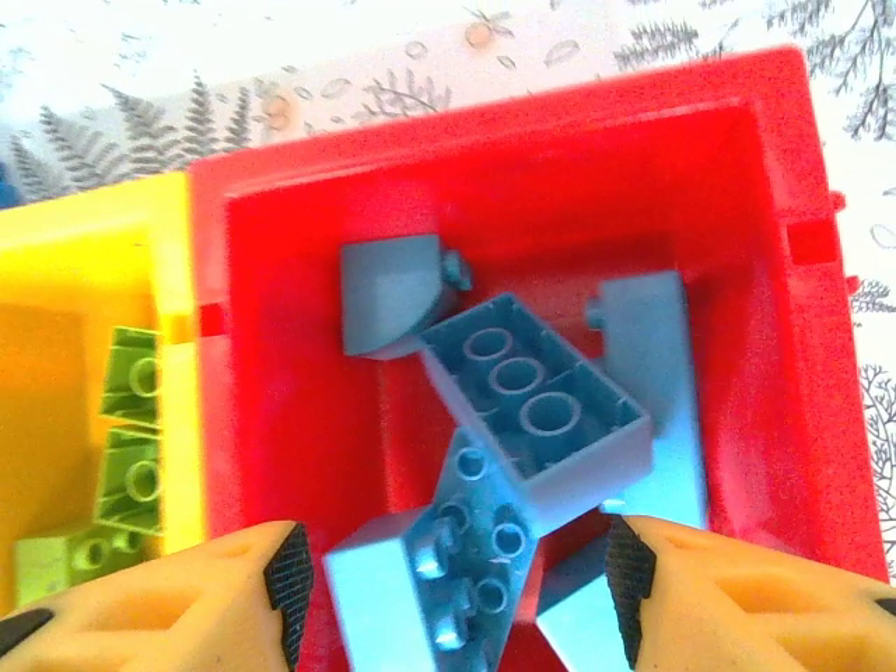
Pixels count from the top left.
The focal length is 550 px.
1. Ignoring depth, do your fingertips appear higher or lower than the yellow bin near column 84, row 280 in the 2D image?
lower
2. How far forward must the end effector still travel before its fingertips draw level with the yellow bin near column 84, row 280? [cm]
8.6 cm
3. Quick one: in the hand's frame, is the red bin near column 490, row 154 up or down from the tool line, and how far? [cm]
5.9 cm up
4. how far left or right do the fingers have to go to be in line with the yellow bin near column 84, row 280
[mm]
111 mm left
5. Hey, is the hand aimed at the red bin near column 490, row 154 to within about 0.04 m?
no
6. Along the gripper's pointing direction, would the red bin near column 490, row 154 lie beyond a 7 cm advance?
no
